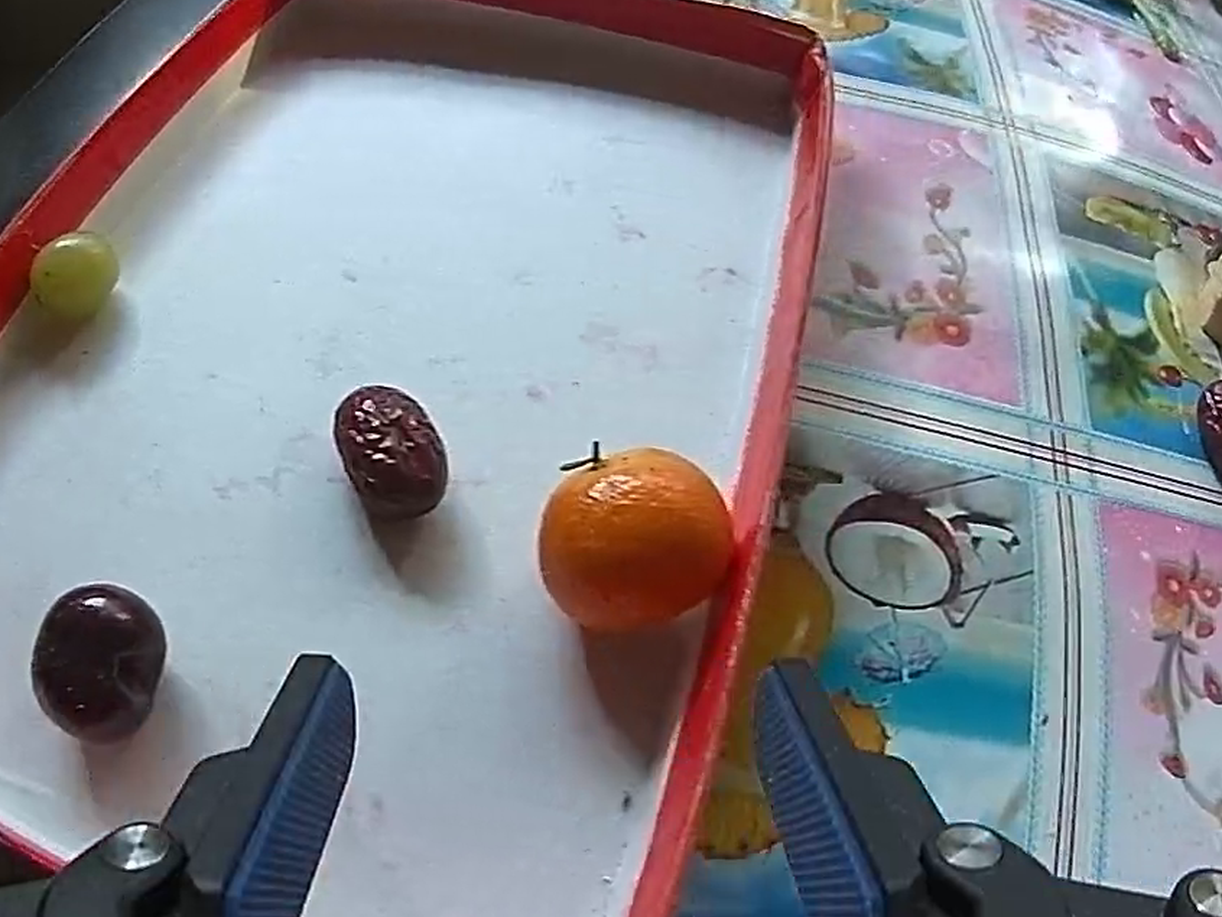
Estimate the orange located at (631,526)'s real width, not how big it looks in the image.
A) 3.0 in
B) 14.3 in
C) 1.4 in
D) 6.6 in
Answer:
C) 1.4 in
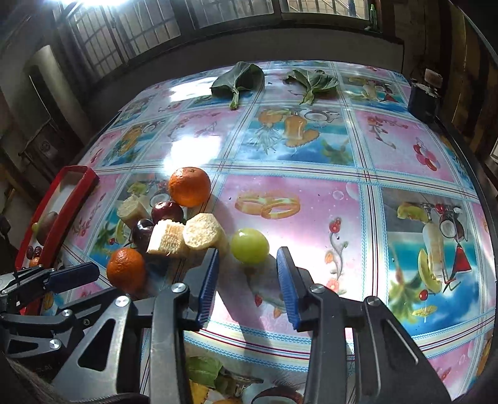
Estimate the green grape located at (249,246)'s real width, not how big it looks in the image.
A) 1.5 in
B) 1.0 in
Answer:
B) 1.0 in
